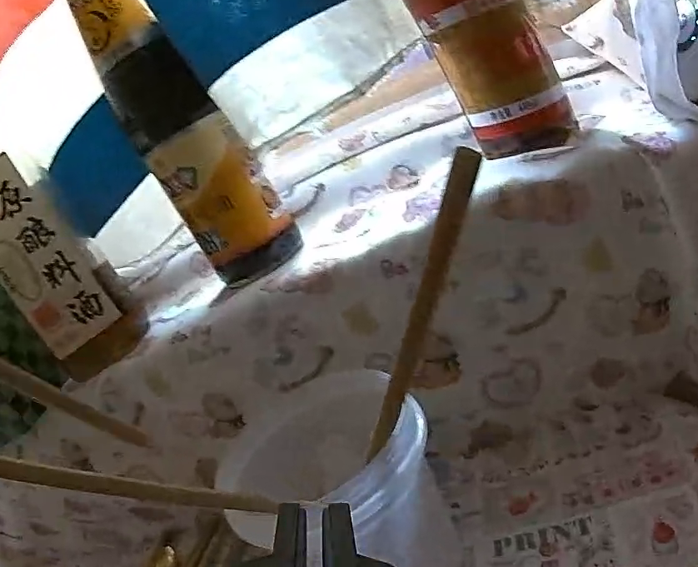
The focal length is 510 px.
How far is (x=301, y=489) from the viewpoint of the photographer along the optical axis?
239 millimetres

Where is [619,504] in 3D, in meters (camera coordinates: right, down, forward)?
(0.141, 0.104, 0.216)

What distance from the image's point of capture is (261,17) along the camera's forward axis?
0.21 metres

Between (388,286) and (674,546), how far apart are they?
19.3 centimetres

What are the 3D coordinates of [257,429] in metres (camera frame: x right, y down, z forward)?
(-0.046, 0.072, 0.245)

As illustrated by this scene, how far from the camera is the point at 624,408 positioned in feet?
0.90

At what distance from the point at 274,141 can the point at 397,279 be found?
92mm

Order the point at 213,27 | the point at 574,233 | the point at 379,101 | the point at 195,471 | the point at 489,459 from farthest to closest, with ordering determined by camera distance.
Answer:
the point at 379,101, the point at 195,471, the point at 489,459, the point at 574,233, the point at 213,27

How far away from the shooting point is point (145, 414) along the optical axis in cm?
30.6

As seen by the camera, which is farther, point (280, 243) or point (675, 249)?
point (280, 243)

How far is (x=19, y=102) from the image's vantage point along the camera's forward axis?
28.5cm

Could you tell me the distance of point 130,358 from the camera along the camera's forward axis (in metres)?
0.30

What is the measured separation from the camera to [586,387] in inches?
10.94

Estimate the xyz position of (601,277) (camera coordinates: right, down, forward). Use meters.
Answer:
(0.135, -0.008, 0.251)

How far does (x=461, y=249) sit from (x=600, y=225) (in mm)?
76

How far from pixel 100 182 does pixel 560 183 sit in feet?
0.94

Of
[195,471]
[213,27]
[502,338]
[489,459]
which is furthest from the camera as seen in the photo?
[195,471]

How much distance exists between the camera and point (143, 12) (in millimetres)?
258

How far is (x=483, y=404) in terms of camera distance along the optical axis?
28.8cm

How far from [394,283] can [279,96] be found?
10.9 centimetres

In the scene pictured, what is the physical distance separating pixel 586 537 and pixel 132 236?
0.34 meters

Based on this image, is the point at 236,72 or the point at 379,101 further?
the point at 379,101

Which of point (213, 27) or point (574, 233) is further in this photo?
point (574, 233)
